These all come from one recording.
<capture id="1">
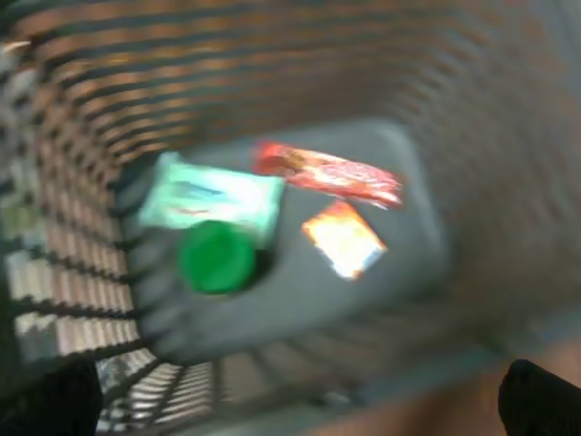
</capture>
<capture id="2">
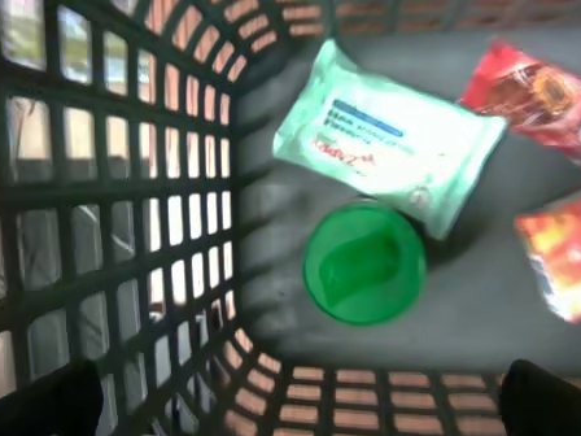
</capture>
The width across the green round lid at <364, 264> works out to 6.4 centimeters.
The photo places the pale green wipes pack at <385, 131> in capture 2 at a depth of 26.6 centimeters.
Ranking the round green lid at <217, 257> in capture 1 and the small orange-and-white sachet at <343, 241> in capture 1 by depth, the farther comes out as the small orange-and-white sachet.
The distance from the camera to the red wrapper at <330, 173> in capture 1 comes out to 49.1 centimeters.
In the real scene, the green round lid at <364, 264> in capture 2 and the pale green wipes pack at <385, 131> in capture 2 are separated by 9.4 centimeters, point to point.
